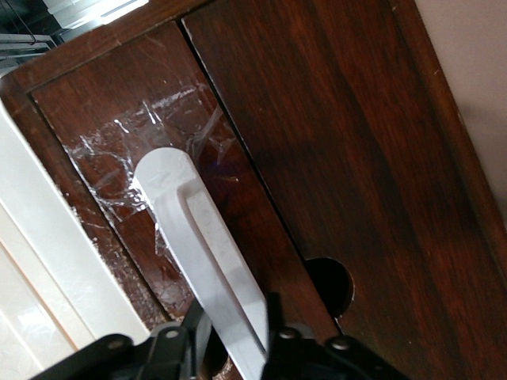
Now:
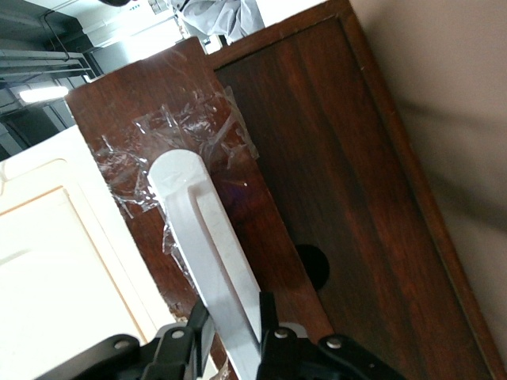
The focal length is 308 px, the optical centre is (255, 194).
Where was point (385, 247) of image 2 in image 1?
[425, 255]
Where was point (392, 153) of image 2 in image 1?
[436, 128]
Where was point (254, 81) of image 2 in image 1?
[241, 29]
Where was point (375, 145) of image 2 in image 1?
[413, 118]
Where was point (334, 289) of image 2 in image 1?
[360, 313]
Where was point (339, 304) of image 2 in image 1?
[367, 331]
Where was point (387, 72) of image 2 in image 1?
[429, 12]
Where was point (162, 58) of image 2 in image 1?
moved
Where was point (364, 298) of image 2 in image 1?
[399, 322]
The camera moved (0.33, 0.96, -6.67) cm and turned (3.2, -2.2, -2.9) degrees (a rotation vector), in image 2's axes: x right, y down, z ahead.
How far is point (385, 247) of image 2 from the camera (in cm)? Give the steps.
In image 1: (425, 255)
Lens distortion: small
With the camera's turn undone = (425, 255) rotated by (-3.2, 2.2, 2.9) degrees = (439, 284)
Parallax in x = 439 - 385 = 54 px
Pixels from centre = 439 - 255 = 184 px
Depth = (focal length * move right - pixels from centre * move ahead) / parallax = (308 * 0.33 - 184 * (-6.67)) / 54 = (101.64 - (-1227.28)) / 54 = 1328.92 / 54 = 24.6 cm
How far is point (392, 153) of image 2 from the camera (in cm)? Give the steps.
In image 1: (436, 128)
Lens distortion: small
With the camera's turn undone = (436, 128) rotated by (-3.2, 2.2, 2.9) degrees = (453, 154)
Parallax in x = 453 - 392 = 61 px
Pixels from centre = 453 - 255 = 198 px
Depth = (focal length * move right - pixels from centre * move ahead) / parallax = (308 * 0.33 - 198 * (-6.67)) / 61 = (101.64 - (-1320.66)) / 61 = 1422.3 / 61 = 23.3 cm
